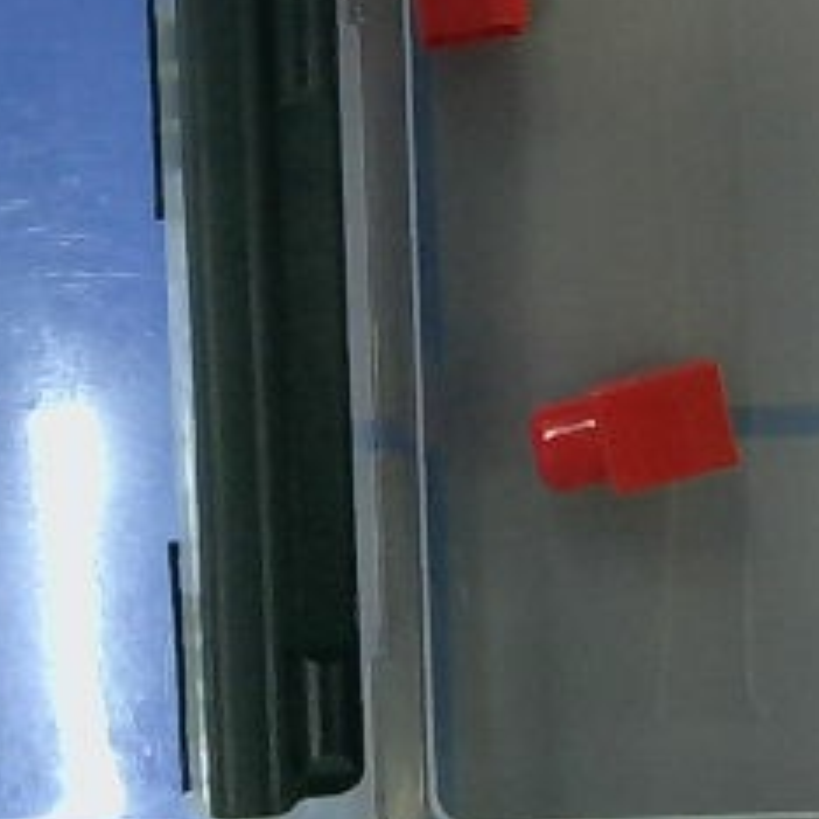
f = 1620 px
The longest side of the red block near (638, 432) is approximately 5.6 cm.
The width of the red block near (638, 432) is 3.2 cm.
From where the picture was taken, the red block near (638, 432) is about 46.7 cm away.
